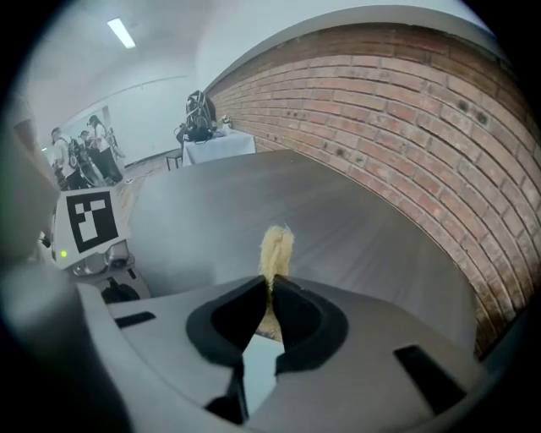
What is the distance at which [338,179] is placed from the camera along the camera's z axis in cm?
47.7

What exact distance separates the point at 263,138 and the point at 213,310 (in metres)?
1.100

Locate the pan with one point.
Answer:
(258, 371)

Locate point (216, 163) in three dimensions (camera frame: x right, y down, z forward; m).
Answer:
(-0.229, -0.216, 0.520)

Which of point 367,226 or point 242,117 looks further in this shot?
point 242,117

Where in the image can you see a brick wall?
[406, 110]

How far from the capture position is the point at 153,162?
2.328 metres

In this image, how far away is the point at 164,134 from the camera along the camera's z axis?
2338mm

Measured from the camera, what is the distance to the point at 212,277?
18.8cm

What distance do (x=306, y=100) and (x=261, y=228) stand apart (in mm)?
701

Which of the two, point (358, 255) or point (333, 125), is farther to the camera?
point (333, 125)

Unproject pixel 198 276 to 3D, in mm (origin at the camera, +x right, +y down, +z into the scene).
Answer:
(-119, 107, 187)

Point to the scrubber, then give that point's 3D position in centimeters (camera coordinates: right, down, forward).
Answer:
(277, 248), at (0.8, 3.4, 11.9)

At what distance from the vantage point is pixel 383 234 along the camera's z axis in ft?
0.898

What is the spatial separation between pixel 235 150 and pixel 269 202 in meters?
0.868

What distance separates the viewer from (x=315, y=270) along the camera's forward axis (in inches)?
8.22

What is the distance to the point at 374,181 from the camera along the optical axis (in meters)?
0.417

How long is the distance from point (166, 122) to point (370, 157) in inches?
155.80

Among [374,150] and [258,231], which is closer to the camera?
[258,231]

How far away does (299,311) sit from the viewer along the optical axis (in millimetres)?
68
